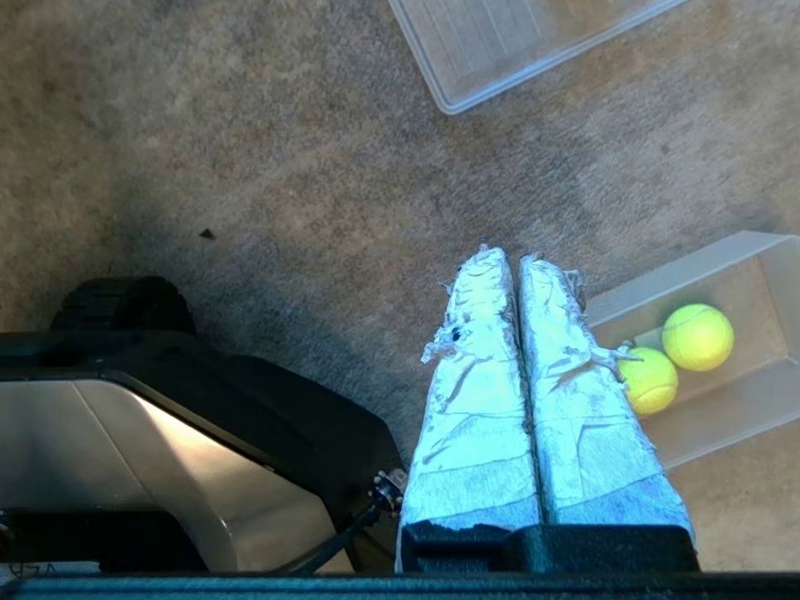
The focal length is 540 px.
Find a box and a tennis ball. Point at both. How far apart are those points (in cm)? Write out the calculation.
Box: pixel (777, 397), depth ≈ 54.4 cm
Tennis ball: pixel (696, 336), depth ≈ 50.1 cm
Offset in the image plane ≈ 12.1 cm
Depth offset = 54.4 - 50.1 = 4.3 cm
Straight-line distance = sqrt(offset in the image plane^2 + depth offset^2) = sqrt(12.1^2 + 4.3^2) = 12.8 cm
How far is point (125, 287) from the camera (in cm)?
47.2
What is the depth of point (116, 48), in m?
0.484
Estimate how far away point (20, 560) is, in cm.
37.3
